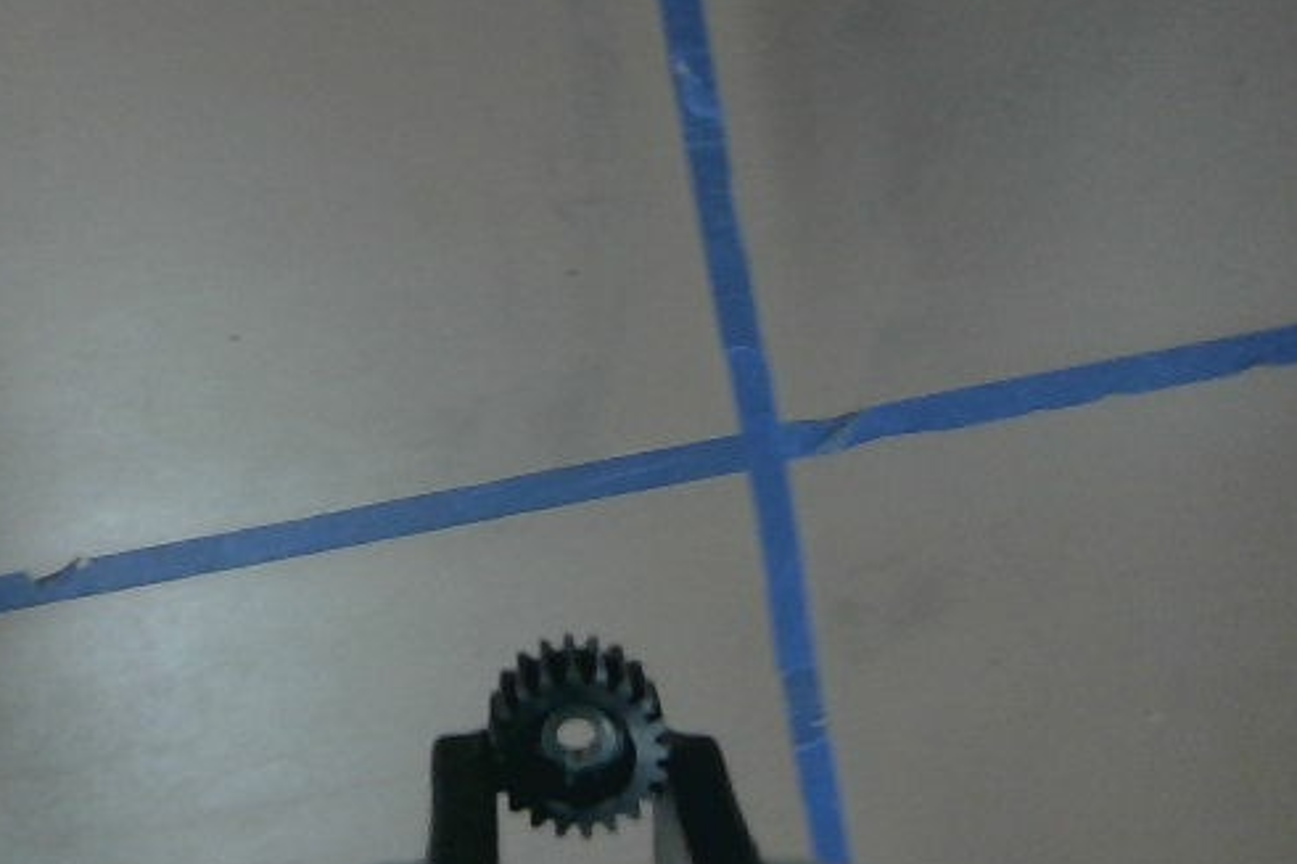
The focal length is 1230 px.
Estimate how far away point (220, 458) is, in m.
0.31
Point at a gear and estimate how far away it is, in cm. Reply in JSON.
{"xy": [574, 714], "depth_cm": 15.7}
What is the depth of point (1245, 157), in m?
0.29
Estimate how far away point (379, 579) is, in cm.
31.8
